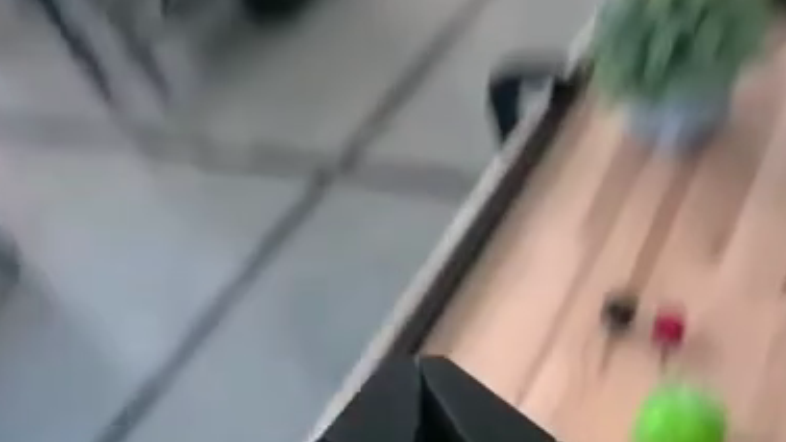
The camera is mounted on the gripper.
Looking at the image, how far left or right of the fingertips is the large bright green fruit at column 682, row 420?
Right by 7 inches.
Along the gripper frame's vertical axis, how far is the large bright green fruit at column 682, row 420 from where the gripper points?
Down by 7 inches.
